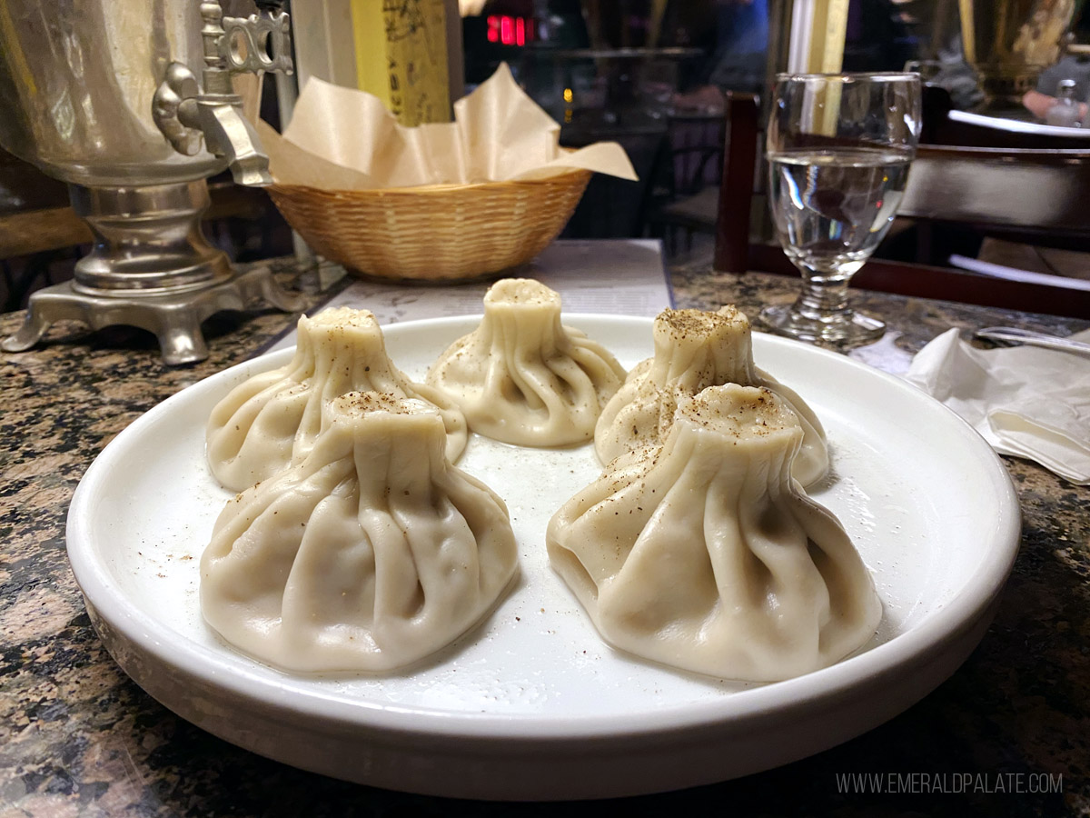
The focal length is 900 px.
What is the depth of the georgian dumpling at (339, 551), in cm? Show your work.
Edge pixels: (200, 561), (518, 561)
Actual span ~ 9.4 cm
Apparent span = 518 - 200 = 318 px
Depth = focal length * actual span / apparent span = 900 * 9.4 / 318 = 26.6 cm
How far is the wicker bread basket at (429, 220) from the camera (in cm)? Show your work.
Edge pixels: (266, 191), (590, 179)
Actual span ~ 21.4 cm
Apparent span = sqrt((590 - 266)**2 + (191 - 179)**2) = 324 px
Depth = focal length * actual span / apparent span = 900 * 21.4 / 324 = 59.4 cm
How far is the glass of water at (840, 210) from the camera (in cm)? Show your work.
Edge pixels: (845, 74), (835, 347)
Actual span ~ 15.2 cm
Apparent span = sqrt((845 - 835)**2 + (347 - 74)**2) = 273 px
Depth = focal length * actual span / apparent span = 900 * 15.2 / 273 = 50.1 cm
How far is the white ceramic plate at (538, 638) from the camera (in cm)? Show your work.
Edge pixels: (71, 567), (1023, 531)
Actual span ~ 25.3 cm
Apparent span = sqrt((1023 - 71)**2 + (567 - 531)**2) = 953 px
Depth = focal length * actual span / apparent span = 900 * 25.3 / 953 = 23.9 cm
